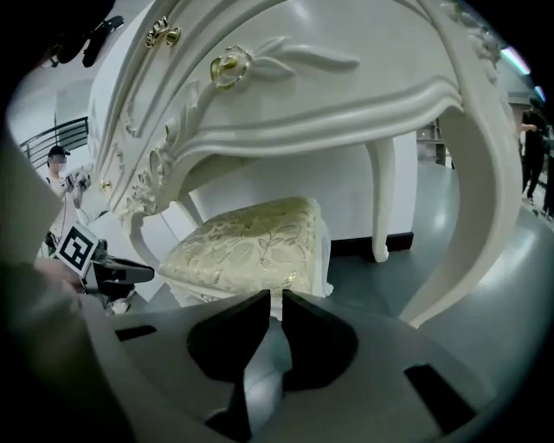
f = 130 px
Tell me how far it is between the point at <371, 190> and the point at <345, 149>. I need it in inches. A rough figure will do.
Answer: Approximately 7 inches
nearer the camera? the point at <158, 233> or the point at <371, 190>
Answer: The point at <371, 190>
Not the pixel distance, the real one: how far is the point at <242, 196> from the point at <344, 214> in inches? A rough figure will do.
Answer: Approximately 19 inches
please estimate depth for the point at <345, 149>
I need it in inches. A rough figure will do.
Answer: Approximately 15 inches
